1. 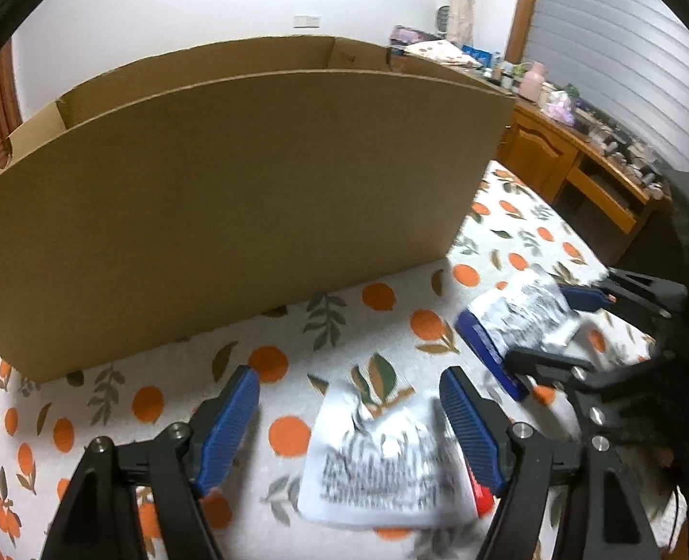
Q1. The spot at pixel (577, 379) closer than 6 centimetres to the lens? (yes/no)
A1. No.

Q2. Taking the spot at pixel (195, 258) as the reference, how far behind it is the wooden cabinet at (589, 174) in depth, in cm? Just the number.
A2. 75.7

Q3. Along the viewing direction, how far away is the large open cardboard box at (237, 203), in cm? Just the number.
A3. 9.8

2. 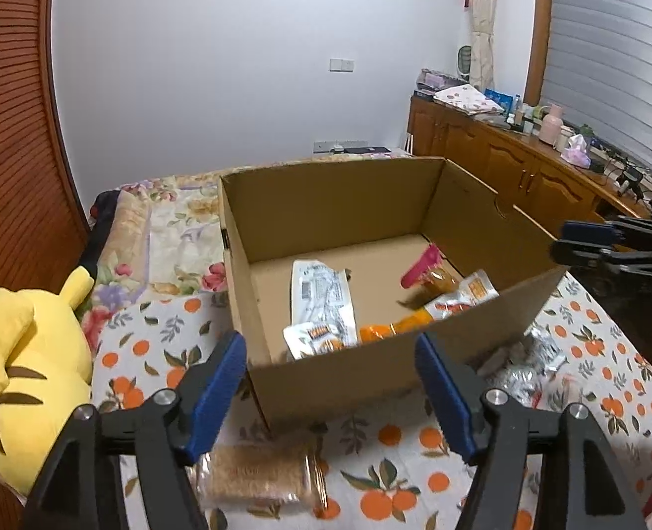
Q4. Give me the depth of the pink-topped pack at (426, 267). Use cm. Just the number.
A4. 33.7

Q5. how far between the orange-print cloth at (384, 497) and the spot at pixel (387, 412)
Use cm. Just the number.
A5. 7.9

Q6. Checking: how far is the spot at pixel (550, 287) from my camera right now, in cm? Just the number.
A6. 23.1

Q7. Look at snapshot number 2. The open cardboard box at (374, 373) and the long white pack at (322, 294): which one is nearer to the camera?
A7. open cardboard box

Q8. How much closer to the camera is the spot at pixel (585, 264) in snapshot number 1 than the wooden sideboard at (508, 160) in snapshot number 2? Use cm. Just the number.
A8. 112.5

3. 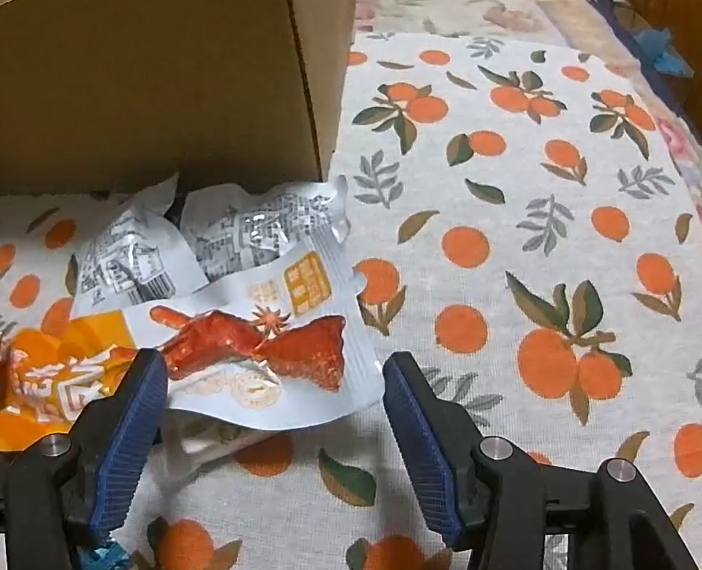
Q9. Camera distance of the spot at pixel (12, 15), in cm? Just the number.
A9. 11.6

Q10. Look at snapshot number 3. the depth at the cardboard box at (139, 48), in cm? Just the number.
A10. 13.7

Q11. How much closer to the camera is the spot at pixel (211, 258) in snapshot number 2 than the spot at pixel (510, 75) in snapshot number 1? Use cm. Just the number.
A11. 37.9

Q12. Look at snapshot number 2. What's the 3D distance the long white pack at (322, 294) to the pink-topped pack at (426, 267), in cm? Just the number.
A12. 12.3

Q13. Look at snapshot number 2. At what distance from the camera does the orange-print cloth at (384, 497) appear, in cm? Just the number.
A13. 18.2

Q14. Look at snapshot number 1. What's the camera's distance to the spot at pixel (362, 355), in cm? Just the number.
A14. 15.0

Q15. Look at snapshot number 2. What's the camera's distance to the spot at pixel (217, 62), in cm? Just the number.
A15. 145.0

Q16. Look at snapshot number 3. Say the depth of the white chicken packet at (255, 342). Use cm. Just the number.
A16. 14.6

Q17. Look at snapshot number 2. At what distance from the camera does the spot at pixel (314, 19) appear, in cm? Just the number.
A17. 144.5

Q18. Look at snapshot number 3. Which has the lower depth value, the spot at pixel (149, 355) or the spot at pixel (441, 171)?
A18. spot at pixel (149, 355)

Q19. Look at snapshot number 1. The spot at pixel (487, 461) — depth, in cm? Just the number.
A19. 6.5

